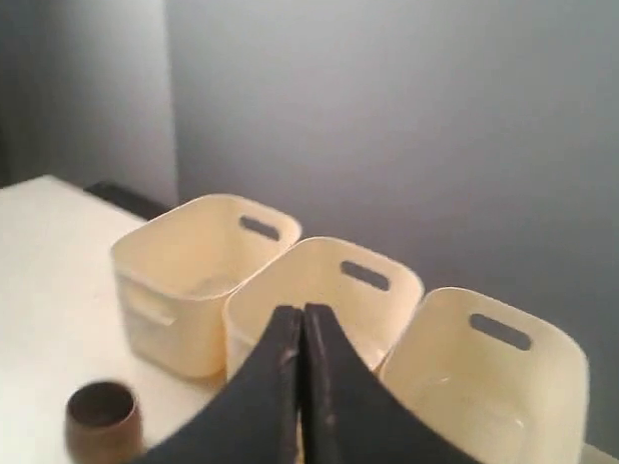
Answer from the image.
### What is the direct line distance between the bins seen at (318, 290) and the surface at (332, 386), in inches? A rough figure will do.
25

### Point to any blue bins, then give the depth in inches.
not found

